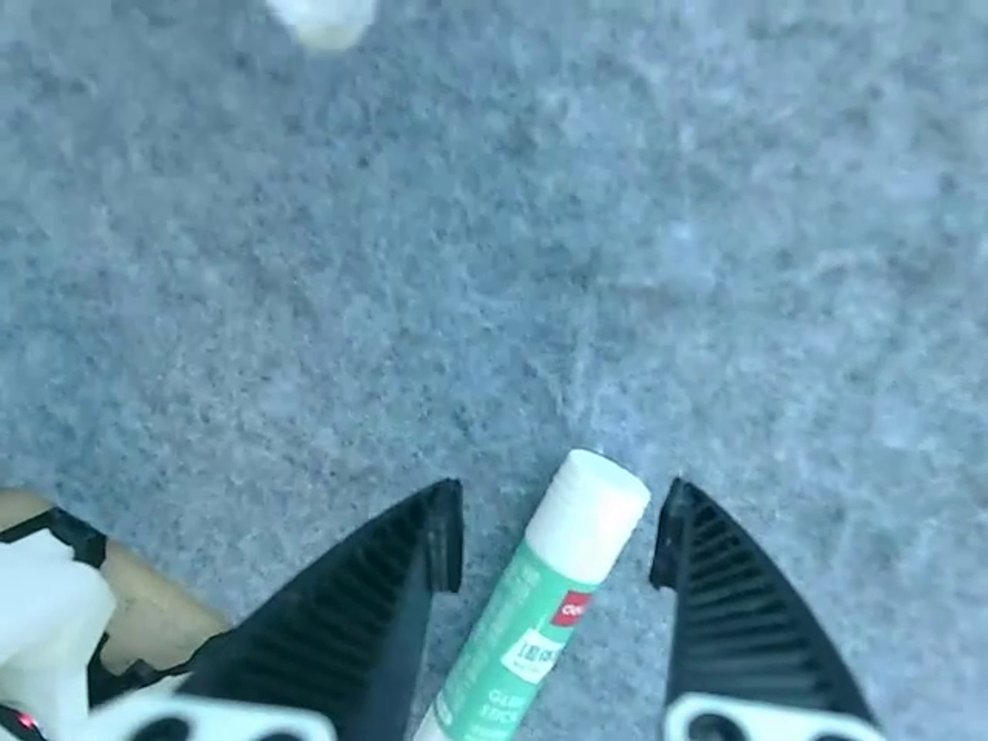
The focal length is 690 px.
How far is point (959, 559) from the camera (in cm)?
15.0
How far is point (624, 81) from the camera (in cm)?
14.6
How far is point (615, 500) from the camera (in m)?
0.144
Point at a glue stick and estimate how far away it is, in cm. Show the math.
Pixel: (533, 619)
Endpoints: (494, 590), (572, 633)
Size in pixels = √((572 - 494)² + (633 - 590)²) = 89 px
Physical size ≈ 1.9 cm
Distance from the camera = focal length × physical size / size in pixels = 690 × 1.9 / 89 = 14.7 cm
